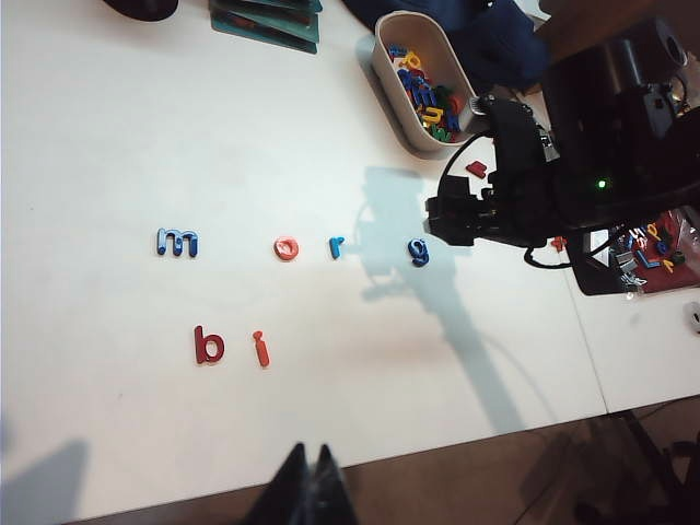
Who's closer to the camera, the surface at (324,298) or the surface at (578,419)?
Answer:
the surface at (324,298)
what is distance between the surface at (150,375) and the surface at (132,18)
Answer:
36.4 cm
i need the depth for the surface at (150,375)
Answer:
39.8 cm
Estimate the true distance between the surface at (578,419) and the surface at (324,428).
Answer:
34.3 cm
